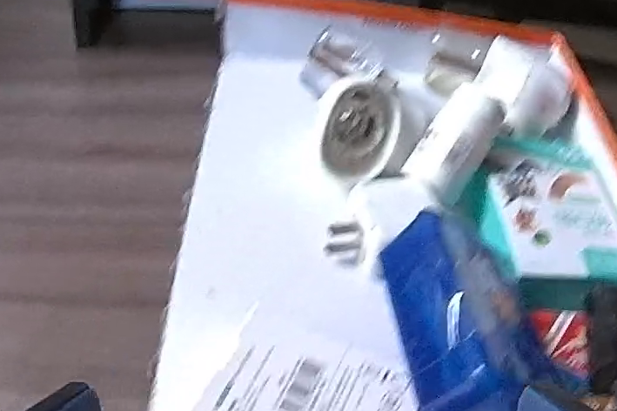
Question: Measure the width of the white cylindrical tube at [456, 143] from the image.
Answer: 3.1 cm

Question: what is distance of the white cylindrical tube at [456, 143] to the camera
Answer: 30.1 cm

